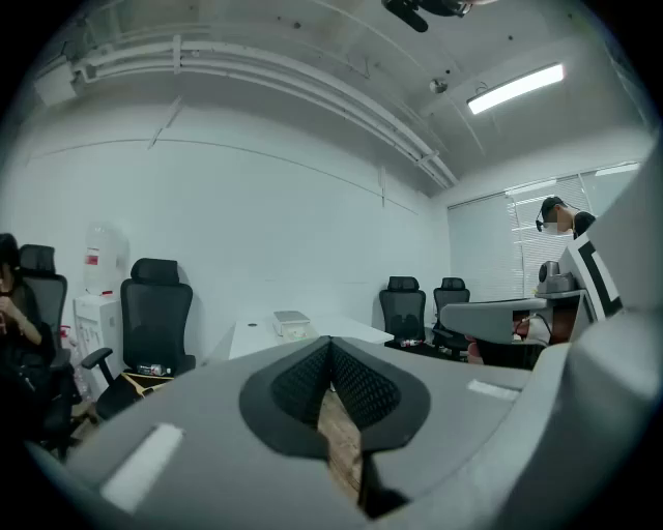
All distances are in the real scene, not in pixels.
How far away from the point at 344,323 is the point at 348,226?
96.1 cm

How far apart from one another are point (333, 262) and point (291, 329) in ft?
2.528

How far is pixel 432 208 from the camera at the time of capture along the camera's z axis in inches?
107.04

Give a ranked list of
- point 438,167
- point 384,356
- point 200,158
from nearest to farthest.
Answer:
point 384,356, point 200,158, point 438,167

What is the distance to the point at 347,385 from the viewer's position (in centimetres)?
8.2

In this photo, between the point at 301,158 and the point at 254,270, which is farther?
the point at 301,158

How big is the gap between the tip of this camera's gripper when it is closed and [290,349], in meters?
0.041

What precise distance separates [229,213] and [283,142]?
0.911 metres

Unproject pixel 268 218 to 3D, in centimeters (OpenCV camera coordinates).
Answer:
(-51.8, -35.7, 119.9)

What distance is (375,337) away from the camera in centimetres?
89.8

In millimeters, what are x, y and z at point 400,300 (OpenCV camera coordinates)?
(741, 418, 1599)

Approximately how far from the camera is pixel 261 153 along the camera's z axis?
118.1 centimetres

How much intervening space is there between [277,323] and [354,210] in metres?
1.351

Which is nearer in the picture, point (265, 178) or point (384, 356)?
point (384, 356)

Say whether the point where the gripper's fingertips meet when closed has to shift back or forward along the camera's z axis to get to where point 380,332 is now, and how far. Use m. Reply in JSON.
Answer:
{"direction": "forward", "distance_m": 0.884}

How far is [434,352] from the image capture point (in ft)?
4.132

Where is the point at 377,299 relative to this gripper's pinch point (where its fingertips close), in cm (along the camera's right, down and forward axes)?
(51.4, 37.7, 162.8)

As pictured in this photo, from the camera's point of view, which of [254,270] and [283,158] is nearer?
[254,270]

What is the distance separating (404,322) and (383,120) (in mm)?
2268

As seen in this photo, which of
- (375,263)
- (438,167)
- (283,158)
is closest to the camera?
(283,158)

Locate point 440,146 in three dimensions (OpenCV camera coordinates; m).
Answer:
(2.049, -2.201, 2.194)

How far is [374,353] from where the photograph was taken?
0.082m

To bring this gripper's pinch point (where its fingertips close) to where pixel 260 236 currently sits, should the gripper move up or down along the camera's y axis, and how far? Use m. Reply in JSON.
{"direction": "up", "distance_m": 0.259}

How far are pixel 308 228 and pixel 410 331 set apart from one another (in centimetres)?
147.6

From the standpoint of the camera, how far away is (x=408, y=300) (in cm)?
159.7

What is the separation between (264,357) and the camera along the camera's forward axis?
0.074 m

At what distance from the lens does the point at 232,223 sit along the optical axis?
105.3 cm
